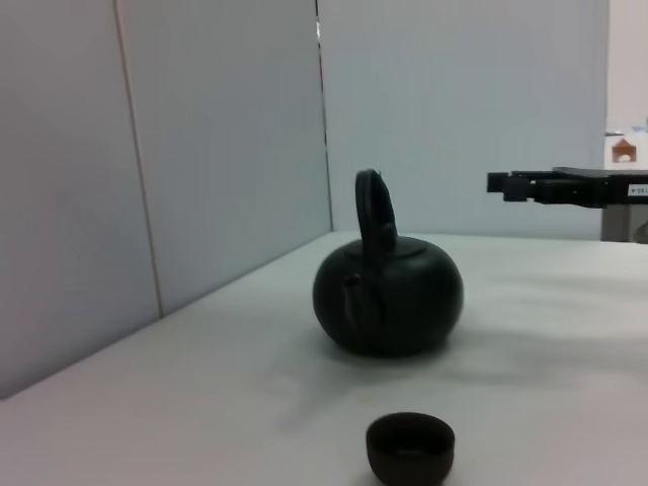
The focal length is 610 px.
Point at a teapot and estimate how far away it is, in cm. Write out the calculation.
Pixel: (388, 291)
Edges: (335, 250), (461, 301)
Span in pixels = sqrt((461 - 335)**2 + (301 - 250)**2) = 136 px
True span ~ 11.7 cm
Depth = focal length * true span / span in pixels = 610 * 11.7 / 136 = 52.5 cm
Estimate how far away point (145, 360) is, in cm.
56.5
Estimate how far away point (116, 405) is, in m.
0.485
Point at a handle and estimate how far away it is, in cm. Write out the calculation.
Pixel: (375, 208)
Edges: (369, 169), (382, 260)
Span in pixels = sqrt((382 - 369)**2 + (260 - 169)**2) = 92 px
True span ~ 7.8 cm
Depth = focal length * true span / span in pixels = 610 * 7.8 / 92 = 51.7 cm
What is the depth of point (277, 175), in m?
0.857
